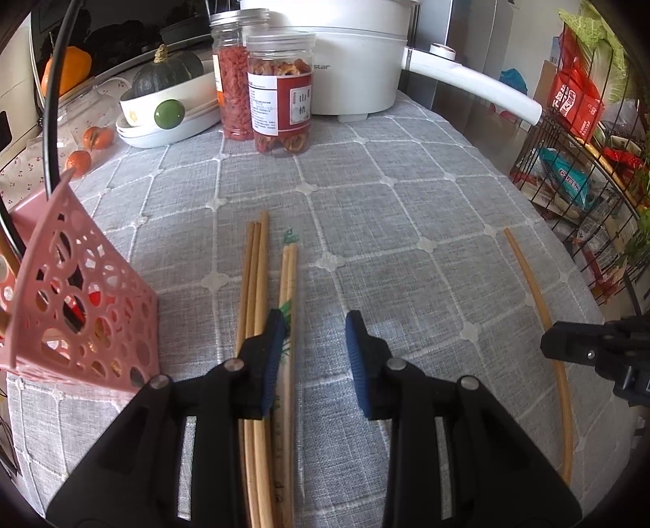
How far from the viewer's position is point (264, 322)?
126 mm

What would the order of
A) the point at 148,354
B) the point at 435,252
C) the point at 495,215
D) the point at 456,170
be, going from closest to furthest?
1. the point at 148,354
2. the point at 435,252
3. the point at 495,215
4. the point at 456,170

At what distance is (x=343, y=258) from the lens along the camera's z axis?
6.11 inches

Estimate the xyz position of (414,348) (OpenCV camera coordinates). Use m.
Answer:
(0.054, 0.050, 0.121)

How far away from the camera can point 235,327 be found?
0.127m

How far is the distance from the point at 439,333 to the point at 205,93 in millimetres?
298

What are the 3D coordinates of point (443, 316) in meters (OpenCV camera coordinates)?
(0.078, 0.036, 0.132)

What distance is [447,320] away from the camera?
13.0 cm

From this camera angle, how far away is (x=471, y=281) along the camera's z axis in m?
0.146

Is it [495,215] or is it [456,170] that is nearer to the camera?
[495,215]

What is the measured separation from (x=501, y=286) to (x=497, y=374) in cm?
6.6

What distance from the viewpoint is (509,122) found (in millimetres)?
1398

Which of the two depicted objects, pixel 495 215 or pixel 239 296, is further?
pixel 495 215

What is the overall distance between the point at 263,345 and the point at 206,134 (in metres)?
0.262

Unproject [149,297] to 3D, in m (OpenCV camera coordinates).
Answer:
(-0.097, 0.025, 0.123)

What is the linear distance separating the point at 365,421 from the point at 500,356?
9.3cm

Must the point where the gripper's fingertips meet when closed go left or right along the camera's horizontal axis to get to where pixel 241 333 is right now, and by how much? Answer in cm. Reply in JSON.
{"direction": "left", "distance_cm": 3.7}

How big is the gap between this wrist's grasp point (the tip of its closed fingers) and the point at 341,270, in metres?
0.037

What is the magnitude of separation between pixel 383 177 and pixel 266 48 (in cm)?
14.7

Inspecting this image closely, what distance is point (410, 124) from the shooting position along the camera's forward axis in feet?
0.913

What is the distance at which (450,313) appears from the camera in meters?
0.133

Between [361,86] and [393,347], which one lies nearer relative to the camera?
[393,347]

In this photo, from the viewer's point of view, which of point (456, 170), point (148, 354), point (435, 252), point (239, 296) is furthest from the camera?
point (456, 170)

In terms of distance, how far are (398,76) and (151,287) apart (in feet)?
1.137

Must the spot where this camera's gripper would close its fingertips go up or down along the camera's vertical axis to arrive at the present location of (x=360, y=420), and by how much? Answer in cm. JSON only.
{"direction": "down", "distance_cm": 4.4}

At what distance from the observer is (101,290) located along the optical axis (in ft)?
0.253

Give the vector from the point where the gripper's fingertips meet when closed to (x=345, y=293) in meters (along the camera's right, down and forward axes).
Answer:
(0.018, -0.013, 0.011)
